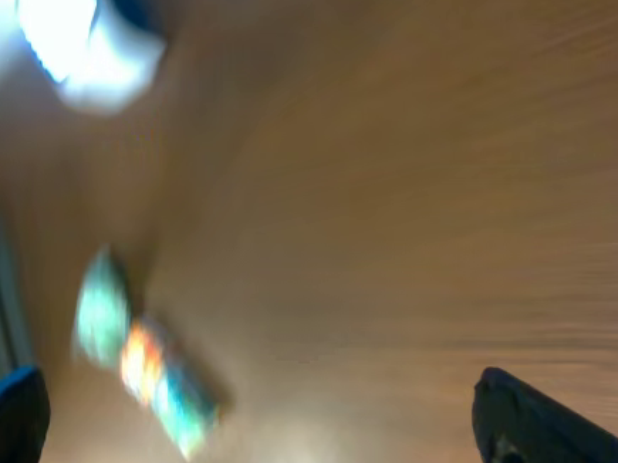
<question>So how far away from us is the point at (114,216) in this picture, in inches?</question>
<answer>20.4 in</answer>
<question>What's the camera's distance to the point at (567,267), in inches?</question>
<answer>11.0 in</answer>
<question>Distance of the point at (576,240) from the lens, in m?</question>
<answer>0.275 m</answer>
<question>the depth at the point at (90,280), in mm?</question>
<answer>510 mm</answer>
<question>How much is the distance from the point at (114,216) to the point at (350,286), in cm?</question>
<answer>31.0 cm</answer>
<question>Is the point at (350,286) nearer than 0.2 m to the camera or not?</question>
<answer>no</answer>
